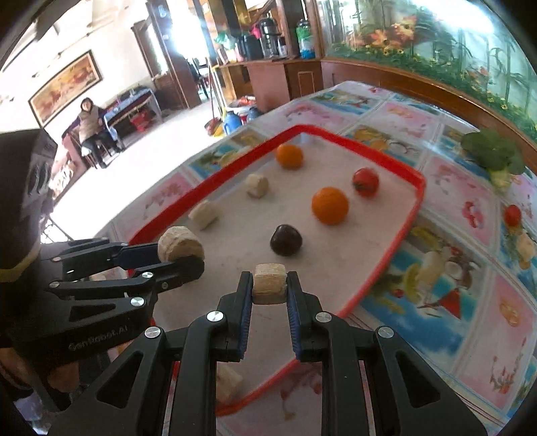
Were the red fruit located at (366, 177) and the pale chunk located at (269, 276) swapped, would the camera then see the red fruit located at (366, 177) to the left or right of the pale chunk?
Left.

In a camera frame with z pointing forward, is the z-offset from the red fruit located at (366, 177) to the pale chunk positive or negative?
Negative.

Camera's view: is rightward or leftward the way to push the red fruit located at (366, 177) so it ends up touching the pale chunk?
Leftward.

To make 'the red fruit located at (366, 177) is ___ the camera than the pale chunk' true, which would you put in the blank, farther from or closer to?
Farther from.

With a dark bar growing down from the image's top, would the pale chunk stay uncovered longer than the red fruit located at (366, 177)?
Yes.

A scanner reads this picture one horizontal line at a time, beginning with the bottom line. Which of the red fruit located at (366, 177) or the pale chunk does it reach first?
The pale chunk.

